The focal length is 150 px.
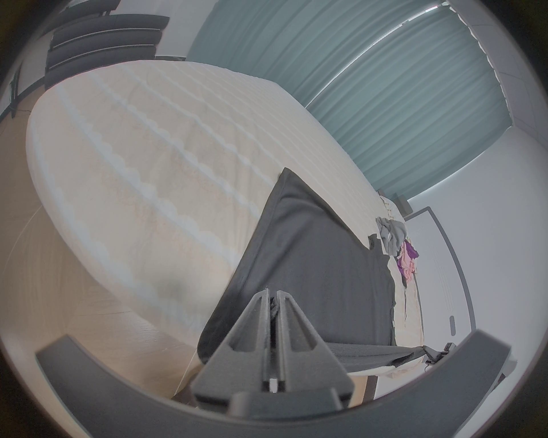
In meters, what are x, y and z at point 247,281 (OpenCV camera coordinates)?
(-0.028, 0.068, 0.152)

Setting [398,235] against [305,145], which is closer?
[305,145]

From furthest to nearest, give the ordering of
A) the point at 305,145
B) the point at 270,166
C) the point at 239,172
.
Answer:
the point at 305,145 > the point at 270,166 > the point at 239,172

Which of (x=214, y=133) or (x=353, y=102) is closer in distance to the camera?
(x=214, y=133)

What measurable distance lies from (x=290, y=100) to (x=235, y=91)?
675 millimetres

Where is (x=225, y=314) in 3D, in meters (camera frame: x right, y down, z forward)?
(-0.046, 0.091, 0.124)

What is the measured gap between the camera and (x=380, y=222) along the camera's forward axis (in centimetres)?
69.9

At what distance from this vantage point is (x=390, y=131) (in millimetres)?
1160

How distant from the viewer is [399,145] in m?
1.220

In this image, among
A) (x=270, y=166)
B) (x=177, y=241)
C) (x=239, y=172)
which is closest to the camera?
(x=177, y=241)

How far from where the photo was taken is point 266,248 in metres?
0.189

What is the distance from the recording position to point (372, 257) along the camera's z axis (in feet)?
1.404

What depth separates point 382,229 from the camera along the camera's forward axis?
668 millimetres

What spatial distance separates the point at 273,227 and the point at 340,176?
1.747 feet

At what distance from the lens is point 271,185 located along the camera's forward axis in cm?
26.0

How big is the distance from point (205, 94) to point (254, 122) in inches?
5.50

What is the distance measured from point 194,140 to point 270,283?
22.7 centimetres

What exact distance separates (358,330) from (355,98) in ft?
5.628

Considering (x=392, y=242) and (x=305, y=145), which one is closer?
(x=305, y=145)

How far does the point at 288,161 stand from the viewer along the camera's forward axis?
1.139ft

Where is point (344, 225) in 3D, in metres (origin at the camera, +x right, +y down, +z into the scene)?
(0.191, 0.017, 0.373)

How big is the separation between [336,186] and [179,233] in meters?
0.506

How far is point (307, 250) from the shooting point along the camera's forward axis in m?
0.236
